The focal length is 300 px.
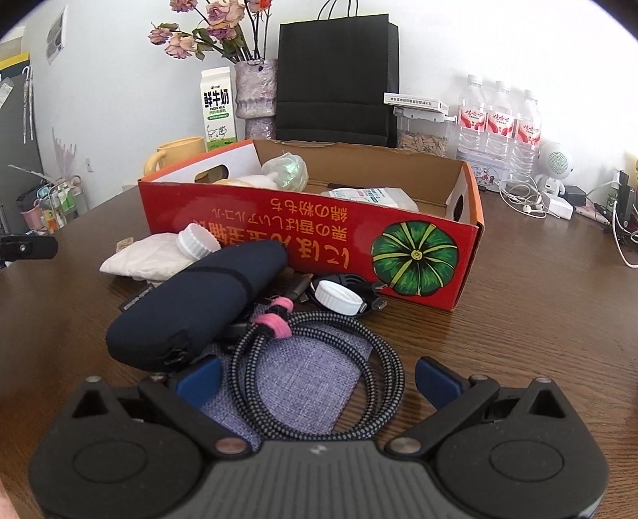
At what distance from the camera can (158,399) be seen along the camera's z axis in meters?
0.070

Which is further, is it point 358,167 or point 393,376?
point 358,167

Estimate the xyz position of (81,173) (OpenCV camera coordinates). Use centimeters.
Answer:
(-146.3, -70.3, 127.0)

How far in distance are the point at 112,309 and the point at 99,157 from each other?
1496 mm

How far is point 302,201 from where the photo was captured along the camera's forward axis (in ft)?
0.659

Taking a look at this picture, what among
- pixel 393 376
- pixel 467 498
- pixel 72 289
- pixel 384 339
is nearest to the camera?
pixel 467 498

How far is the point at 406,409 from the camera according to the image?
14.5 centimetres

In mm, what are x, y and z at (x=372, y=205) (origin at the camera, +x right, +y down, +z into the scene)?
(34, -53, 183)

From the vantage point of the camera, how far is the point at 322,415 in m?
0.139

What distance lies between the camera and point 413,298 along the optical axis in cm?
21.2

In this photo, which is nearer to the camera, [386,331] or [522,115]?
[386,331]

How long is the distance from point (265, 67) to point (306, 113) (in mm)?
159

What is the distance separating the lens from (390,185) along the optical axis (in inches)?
15.39

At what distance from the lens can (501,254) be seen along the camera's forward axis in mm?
280

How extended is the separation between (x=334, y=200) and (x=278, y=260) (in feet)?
0.187

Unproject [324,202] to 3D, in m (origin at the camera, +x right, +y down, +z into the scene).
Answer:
(0.003, -0.058, 0.195)

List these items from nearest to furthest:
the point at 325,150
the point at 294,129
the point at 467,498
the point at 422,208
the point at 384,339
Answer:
the point at 467,498 → the point at 384,339 → the point at 422,208 → the point at 325,150 → the point at 294,129

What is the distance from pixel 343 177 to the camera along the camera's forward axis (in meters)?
0.412

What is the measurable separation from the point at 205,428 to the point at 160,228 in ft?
0.954

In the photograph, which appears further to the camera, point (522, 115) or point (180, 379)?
point (522, 115)

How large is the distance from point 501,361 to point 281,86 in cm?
65.8

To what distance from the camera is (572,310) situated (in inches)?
8.03

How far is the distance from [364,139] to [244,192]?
423 millimetres
